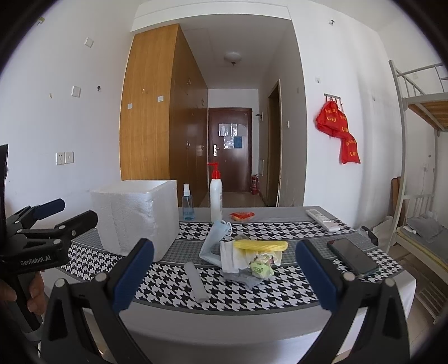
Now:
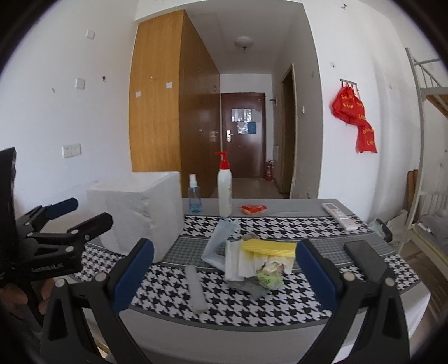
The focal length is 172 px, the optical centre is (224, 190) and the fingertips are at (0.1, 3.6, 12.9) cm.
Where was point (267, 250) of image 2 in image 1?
[257, 246]
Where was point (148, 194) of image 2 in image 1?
[152, 196]
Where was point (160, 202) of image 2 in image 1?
[161, 205]
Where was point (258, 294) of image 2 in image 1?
[252, 284]
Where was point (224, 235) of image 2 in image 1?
[218, 235]
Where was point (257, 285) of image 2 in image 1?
[251, 276]
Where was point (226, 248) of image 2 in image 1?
[220, 247]
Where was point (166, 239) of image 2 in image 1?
[164, 240]
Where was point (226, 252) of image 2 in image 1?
[221, 250]
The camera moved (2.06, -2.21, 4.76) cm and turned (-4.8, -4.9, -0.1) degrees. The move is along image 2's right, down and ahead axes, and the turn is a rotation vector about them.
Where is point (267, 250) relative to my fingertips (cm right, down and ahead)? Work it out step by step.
Match in image 1: (257, 246)
Lens distortion: small
Corrected for the turn = (257, 246) rotated by (4.8, 4.9, 0.1) degrees = (271, 231)
Parallax in y = 231 - 250 = -19 px
Pixels from centre = 231 - 190 = 41 px
Depth = (focal length * move down - pixels from centre * move ahead) / parallax = (172 * (-2.21) - 41 * 4.76) / (-19) = (-380.12 - 195.16) / (-19) = -575.28 / (-19) = 30.3 cm
Right of the camera: about 8.1 cm
Down from the camera: about 11.2 cm
Offset = (right, down, depth) - fingertips = (8.1, 11.2, 30.3) - (0.1, 3.6, 12.9) = (8.0, 7.6, 17.4) cm
Between the fingers? no
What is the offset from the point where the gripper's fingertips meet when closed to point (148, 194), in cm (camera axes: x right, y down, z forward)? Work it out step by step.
Match in image 1: (152, 196)
Lens distortion: small
Corrected for the turn = (152, 196) rotated by (4.8, 4.9, 0.1) degrees = (169, 182)
Parallax in x = 169 - 148 = 21 px
Pixels from centre = 169 - 224 = -55 px
Depth = (focal length * move right - pixels from centre * move ahead) / parallax = (172 * 2.06 - (-55) * 4.76) / 21 = (354.32 - (-261.8)) / 21 = 616.12 / 21 = 29.3 cm
Right of the camera: about -13.8 cm
Down from the camera: about 0.7 cm
Offset = (right, down, depth) - fingertips = (-13.8, 0.7, 29.3) - (0.1, 3.6, 12.9) = (-13.9, -2.9, 16.4) cm
Between the fingers? no
